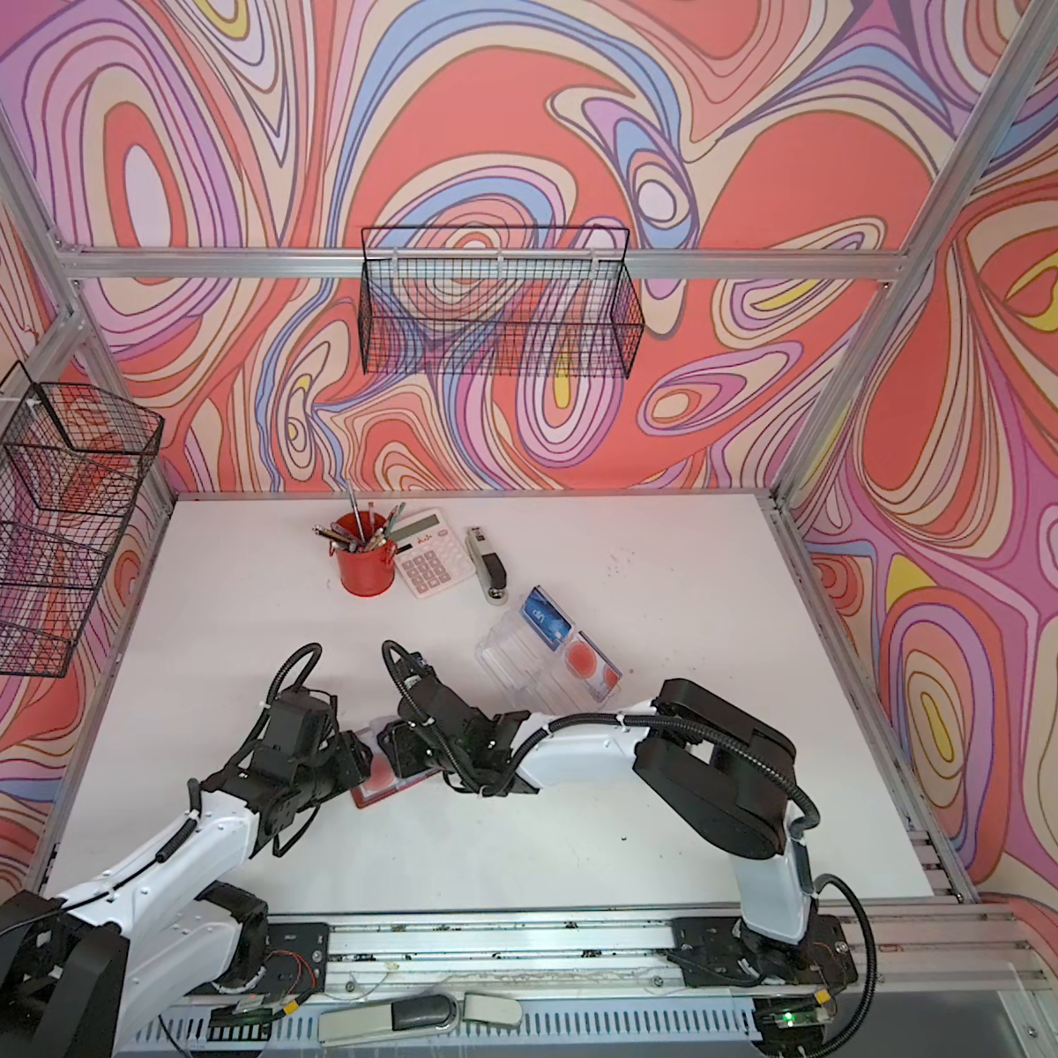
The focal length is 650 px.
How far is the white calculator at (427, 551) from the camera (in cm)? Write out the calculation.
Endpoints: (395, 567), (459, 535)
Actual span ~ 12.8 cm
Span in pixels = sqrt((459 - 395)**2 + (567 - 535)**2) = 72 px
Distance = focal length * actual span / span in pixels = 650 * 12.8 / 72 = 115.6 cm
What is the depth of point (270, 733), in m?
0.69
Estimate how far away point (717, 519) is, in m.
1.23
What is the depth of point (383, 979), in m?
0.73
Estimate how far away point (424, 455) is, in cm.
122.3
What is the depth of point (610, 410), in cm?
115.9
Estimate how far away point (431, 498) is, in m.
1.27
